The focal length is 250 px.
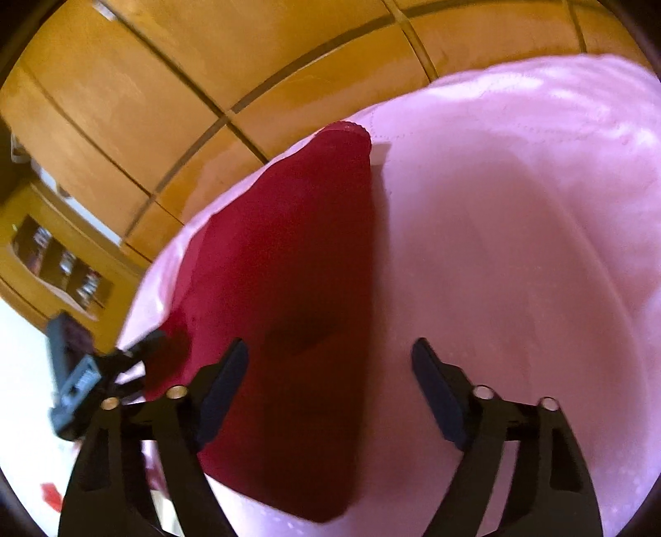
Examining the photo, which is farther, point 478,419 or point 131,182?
point 131,182

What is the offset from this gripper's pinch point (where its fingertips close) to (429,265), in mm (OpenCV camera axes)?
(65, -43, 30)

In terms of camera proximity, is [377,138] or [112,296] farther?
[112,296]

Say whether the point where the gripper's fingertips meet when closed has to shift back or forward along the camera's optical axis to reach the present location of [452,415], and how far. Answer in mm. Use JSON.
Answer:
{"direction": "back", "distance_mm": 58}

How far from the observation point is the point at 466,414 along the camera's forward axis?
0.066 metres

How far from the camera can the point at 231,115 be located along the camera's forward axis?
44.1 cm

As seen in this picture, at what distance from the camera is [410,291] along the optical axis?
0.158m

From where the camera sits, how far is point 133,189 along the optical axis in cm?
57.5

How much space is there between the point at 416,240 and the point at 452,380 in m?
0.113

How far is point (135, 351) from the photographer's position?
20.7 centimetres

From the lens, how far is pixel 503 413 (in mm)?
61

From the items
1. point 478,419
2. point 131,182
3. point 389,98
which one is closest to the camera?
point 478,419

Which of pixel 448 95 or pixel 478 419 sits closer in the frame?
pixel 478 419

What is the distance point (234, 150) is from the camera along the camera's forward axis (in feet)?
1.709

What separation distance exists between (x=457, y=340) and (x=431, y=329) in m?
0.018

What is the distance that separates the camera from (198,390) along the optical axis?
2.97 inches

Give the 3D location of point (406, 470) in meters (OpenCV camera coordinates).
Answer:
(0.040, 0.102, 0.099)

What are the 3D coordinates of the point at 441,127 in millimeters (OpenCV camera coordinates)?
(119, -157, 220)

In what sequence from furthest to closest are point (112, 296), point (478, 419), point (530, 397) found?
1. point (112, 296)
2. point (530, 397)
3. point (478, 419)

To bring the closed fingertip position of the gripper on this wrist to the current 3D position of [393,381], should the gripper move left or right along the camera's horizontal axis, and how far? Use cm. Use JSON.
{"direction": "right", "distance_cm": 3.5}

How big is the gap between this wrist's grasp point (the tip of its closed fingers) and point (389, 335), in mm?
41

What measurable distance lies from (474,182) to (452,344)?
0.126 m

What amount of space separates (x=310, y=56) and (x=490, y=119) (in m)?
0.347

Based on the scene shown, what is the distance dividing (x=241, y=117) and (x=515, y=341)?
584mm

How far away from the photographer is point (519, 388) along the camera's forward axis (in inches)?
3.61

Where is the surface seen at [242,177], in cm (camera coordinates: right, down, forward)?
(-22.2, -24.7, 59.0)

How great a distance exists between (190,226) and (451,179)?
591mm
